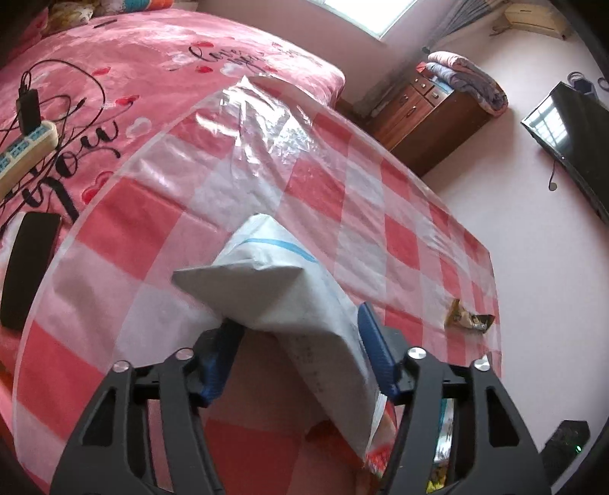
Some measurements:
### Taking 70 millimetres as the threshold, is the white mailer bag at (305,289) beyond it from the camera? Reply YES or NO.
YES

### What's the 3D distance the brown snack wrapper at (470,316) to the white mailer bag at (305,289)? A rough figure will do.
around 284 millimetres

### the depth at point (273,240)? A rough figure will do.
around 103 millimetres

### Determine whether the brown snack wrapper at (470,316) or the red-and-white checked plastic sheet at (114,244) is closer to the camera.
the red-and-white checked plastic sheet

### How far is point (432,232) beyond point (323,448) as seen from the camera? A rough figure will do.
around 194 millimetres

### Quick one: depth of point (327,135)? A rough figure will do.
around 264 millimetres

### how far is it point (458,191) to the red-and-white checked plastic sheet at (114,244)
A rough figure will do.
around 1405 millimetres

